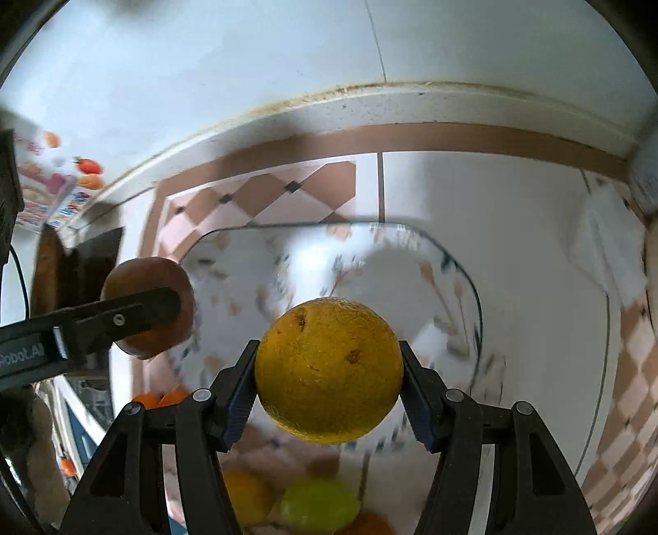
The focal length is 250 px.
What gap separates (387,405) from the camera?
0.273 ft

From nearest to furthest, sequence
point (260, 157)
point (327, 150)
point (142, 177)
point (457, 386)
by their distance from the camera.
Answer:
point (457, 386)
point (327, 150)
point (260, 157)
point (142, 177)

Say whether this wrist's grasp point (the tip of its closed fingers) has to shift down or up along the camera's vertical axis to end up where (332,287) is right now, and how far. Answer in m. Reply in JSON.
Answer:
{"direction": "up", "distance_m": 0.031}

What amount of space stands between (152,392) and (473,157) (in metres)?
0.452

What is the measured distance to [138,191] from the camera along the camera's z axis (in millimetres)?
331

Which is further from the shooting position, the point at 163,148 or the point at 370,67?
the point at 163,148

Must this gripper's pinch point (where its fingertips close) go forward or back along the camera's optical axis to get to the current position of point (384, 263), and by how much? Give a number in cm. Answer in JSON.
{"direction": "forward", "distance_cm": 5.4}

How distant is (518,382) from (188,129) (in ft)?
1.367

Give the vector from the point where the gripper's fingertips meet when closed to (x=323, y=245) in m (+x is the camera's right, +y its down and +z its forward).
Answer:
(-0.005, -0.063, 0.066)

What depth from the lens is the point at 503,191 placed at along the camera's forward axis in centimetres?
17.2

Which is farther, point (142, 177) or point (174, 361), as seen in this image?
point (142, 177)

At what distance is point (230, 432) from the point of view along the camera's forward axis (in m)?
0.062

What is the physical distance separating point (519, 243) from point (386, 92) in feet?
0.559

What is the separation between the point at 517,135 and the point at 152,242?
0.465 metres

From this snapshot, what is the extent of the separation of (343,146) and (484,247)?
0.160 m

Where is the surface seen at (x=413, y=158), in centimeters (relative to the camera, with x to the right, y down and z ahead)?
(7.8, -10.9, 20.2)

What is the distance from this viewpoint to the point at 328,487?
148mm

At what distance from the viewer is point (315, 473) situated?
17.8cm

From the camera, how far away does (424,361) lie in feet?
0.537

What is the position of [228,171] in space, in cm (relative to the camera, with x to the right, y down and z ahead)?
(-11.8, -12.8, 26.7)

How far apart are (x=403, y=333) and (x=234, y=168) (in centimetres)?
25.1

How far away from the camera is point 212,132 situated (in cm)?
23.3

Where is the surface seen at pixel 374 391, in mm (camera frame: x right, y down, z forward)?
(16, 38, 80)

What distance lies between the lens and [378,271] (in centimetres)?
18.6

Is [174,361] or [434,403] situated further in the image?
[174,361]

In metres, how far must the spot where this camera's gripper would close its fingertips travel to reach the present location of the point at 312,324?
0.047

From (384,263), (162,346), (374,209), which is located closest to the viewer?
(162,346)
